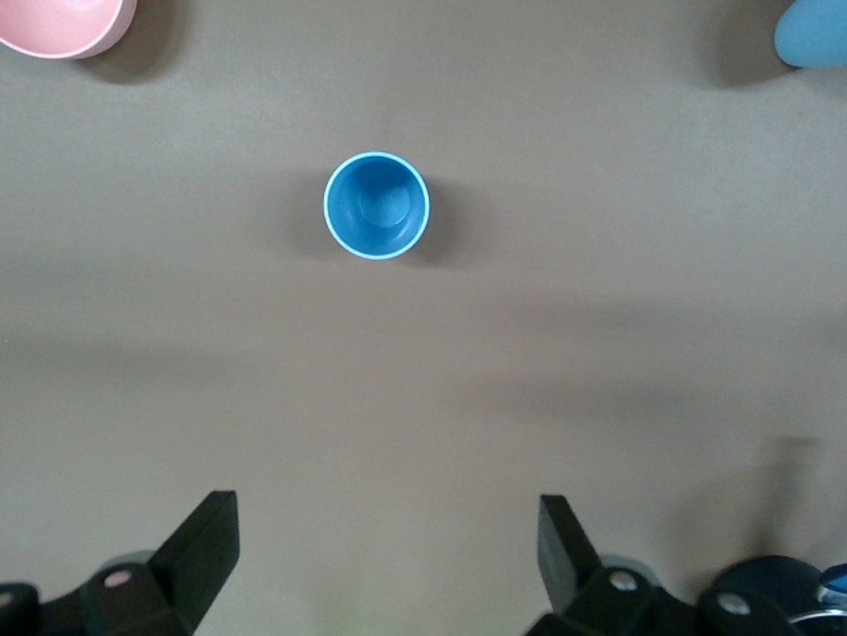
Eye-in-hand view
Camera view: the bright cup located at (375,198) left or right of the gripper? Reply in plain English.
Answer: Left!
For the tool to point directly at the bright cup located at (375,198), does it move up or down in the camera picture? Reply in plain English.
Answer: That's a move up.
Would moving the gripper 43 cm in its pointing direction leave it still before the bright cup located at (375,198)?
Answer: no
